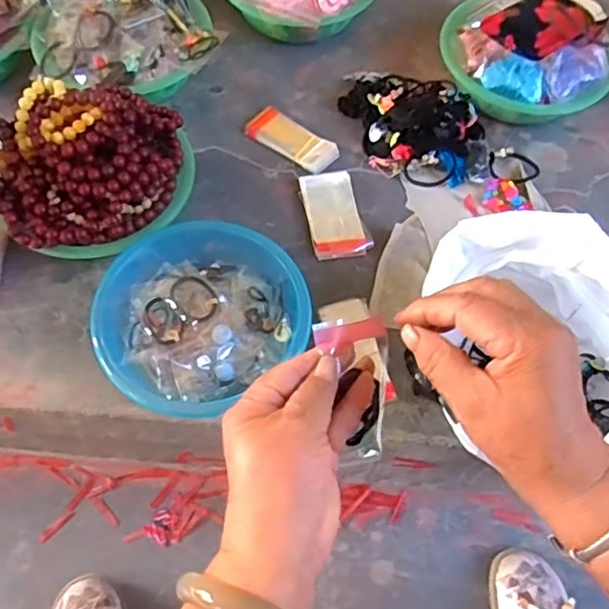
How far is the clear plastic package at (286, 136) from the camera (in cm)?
82.9
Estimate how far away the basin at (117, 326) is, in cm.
66.6
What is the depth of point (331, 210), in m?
0.761
